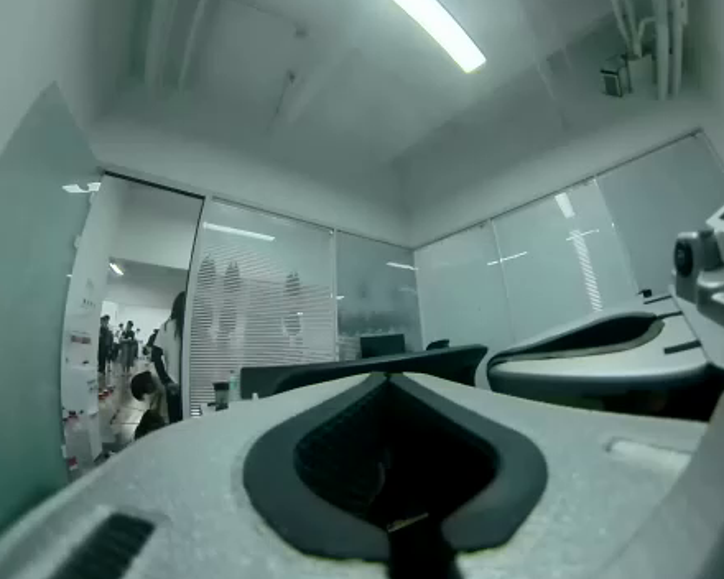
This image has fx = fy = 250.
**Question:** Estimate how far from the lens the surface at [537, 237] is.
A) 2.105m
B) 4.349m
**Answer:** A

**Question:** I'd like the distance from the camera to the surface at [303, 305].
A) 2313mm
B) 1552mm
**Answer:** A

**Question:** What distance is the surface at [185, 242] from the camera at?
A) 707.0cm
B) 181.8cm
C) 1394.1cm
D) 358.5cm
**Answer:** B

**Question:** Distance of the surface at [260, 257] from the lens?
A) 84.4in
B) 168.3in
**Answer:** A

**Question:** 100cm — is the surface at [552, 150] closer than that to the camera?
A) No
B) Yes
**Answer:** A

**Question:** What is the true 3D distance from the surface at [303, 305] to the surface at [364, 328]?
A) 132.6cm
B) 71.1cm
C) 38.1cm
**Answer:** B

